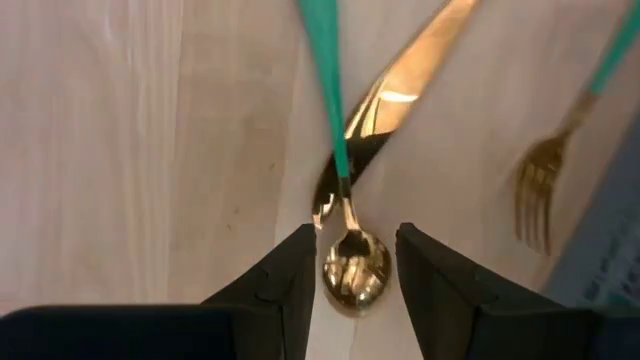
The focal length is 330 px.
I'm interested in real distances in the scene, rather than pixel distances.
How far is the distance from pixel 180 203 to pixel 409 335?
13.2cm

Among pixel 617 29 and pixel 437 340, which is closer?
pixel 437 340

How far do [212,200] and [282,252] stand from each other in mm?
73

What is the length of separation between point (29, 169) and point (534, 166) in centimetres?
22.7

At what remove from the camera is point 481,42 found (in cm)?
14.3

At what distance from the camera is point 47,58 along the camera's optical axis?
0.411ft

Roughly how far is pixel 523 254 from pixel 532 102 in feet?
0.252

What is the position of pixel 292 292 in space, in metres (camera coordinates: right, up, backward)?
(-0.006, -0.024, -0.069)

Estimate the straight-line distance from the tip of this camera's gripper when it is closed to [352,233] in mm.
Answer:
40

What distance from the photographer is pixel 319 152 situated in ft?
0.471

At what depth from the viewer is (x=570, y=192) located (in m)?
0.162

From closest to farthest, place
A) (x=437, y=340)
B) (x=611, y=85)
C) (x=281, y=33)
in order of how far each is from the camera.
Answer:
1. (x=437, y=340)
2. (x=281, y=33)
3. (x=611, y=85)

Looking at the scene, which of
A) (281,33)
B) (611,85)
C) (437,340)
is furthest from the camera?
(611,85)

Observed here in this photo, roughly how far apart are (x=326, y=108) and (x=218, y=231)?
0.073 meters

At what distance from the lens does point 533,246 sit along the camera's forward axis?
0.165 metres

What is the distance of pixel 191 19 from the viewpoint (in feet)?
0.419

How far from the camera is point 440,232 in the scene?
0.158 metres

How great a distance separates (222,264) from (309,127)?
75 mm

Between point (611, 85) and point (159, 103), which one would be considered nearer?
point (159, 103)

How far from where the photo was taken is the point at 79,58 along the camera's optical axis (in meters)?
0.126

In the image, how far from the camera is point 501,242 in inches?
6.40

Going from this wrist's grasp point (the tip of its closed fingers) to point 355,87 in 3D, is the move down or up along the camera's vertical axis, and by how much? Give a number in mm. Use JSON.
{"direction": "up", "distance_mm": 59}

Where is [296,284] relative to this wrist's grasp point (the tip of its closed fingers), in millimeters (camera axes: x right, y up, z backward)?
(-16, -5, 35)

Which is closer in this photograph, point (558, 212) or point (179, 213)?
point (179, 213)

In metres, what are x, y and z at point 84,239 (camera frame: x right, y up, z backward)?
(-0.104, -0.025, -0.140)

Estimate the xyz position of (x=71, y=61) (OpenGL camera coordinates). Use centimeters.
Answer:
(-9.9, 4.8, -12.6)

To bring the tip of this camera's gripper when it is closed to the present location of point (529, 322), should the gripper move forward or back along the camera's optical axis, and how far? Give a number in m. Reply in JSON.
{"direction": "back", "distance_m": 0.061}
